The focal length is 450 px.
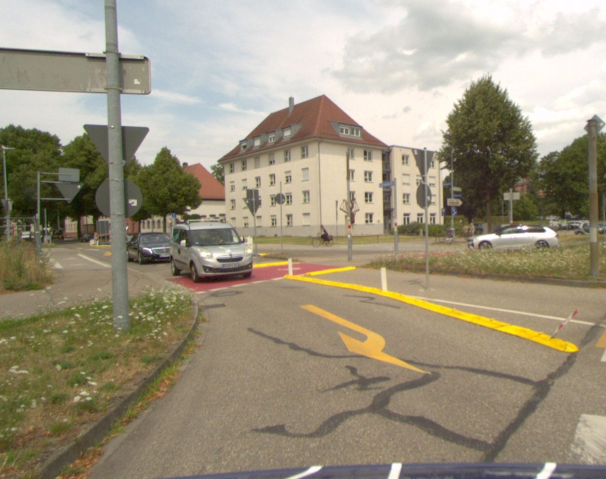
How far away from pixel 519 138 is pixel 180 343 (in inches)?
1109

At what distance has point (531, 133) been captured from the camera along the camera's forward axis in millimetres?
28468

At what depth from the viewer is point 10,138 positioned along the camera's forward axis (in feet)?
255

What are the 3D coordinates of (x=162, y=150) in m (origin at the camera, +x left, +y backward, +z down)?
(15.41, -57.52, -10.41)

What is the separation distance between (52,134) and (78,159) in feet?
30.4

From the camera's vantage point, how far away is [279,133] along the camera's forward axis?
61260 millimetres

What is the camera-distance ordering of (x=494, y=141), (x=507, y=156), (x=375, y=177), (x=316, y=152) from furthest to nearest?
(x=375, y=177)
(x=316, y=152)
(x=494, y=141)
(x=507, y=156)

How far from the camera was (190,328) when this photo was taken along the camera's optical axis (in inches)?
313

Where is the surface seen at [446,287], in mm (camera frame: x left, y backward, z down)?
(-4003, -11940, 1320)

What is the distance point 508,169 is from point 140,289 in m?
25.3

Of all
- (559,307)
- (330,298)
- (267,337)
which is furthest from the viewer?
(330,298)

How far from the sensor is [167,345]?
675 centimetres

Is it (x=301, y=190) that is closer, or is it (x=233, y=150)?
(x=301, y=190)

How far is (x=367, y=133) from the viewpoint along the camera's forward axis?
59242 millimetres

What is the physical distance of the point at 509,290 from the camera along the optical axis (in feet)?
34.5

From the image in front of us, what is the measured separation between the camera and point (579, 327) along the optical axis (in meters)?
6.60

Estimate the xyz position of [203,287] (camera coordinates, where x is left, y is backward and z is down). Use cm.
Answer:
(279, -1467, 143)

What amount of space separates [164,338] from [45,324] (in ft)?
9.43

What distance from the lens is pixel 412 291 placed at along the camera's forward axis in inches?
455

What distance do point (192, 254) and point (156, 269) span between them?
7632 mm

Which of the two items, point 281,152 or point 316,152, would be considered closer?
point 316,152

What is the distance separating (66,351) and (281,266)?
13.1 metres

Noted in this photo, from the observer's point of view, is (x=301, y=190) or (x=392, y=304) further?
(x=301, y=190)
